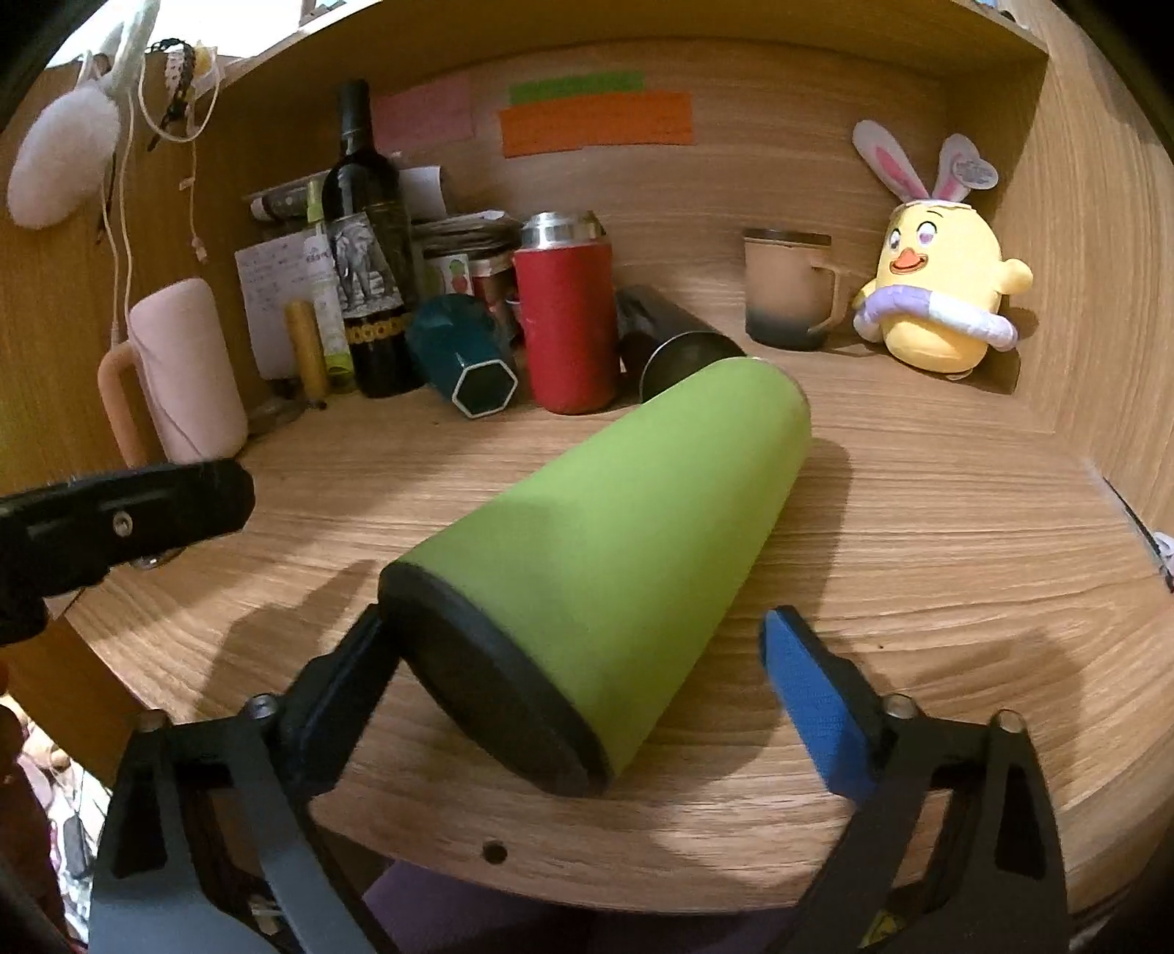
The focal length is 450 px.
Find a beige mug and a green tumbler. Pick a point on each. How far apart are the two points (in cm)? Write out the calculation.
Beige mug: pixel (792, 276), depth: about 34.5 cm
Green tumbler: pixel (556, 617), depth: about 7.4 cm
Difference in the image plane: about 29.0 cm
Depth difference = 34.5 - 7.4 = 27.1 cm
Total distance = sqrt(difference in the image plane^2 + depth difference^2) = sqrt(29.0^2 + 27.1^2) = 39.7 cm
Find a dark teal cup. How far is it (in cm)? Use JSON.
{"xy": [458, 352], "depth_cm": 27.9}
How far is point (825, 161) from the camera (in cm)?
33.9
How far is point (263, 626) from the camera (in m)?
0.146
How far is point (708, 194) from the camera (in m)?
0.394
